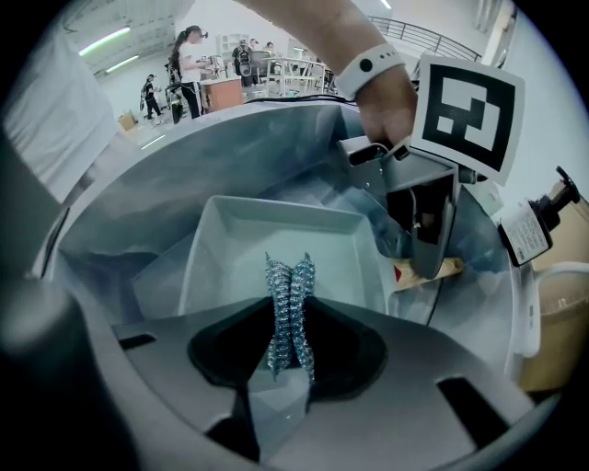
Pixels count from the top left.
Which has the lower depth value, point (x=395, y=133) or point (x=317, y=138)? Point (x=395, y=133).
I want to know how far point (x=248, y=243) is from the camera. 17.0 centimetres.
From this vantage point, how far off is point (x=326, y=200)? 22.7 centimetres.
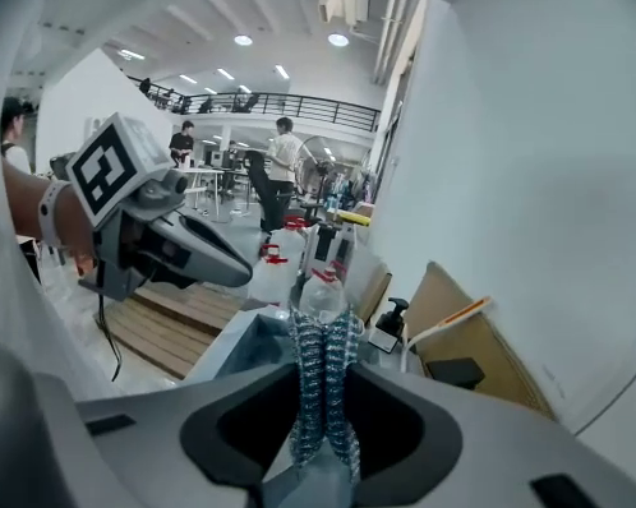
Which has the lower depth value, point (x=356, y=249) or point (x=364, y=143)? Point (x=356, y=249).
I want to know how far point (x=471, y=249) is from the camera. 41.4 centimetres.
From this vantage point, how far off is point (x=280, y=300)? 110.0 centimetres.
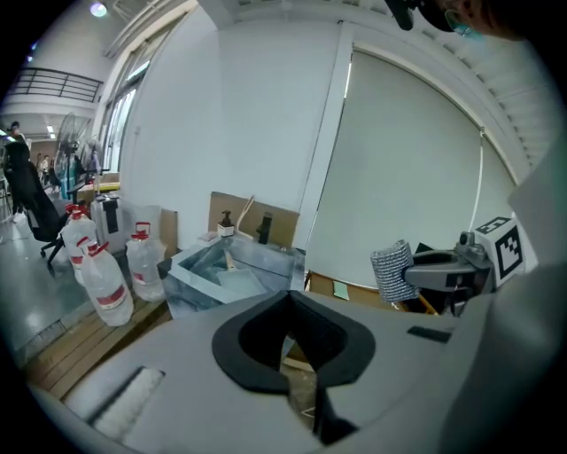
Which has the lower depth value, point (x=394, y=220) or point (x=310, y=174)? Point (x=310, y=174).
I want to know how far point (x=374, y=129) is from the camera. 76.4 centimetres.
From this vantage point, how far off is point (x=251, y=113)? 68.8 centimetres.
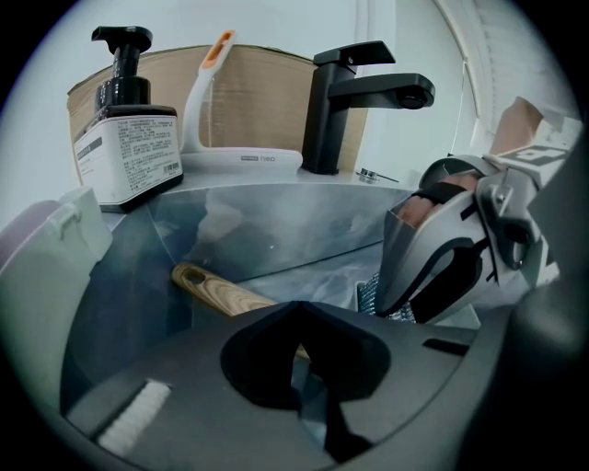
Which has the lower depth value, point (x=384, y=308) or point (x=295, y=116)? Point (x=384, y=308).
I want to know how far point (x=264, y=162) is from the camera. 13.6 centimetres.
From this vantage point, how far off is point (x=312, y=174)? 17.3 centimetres.
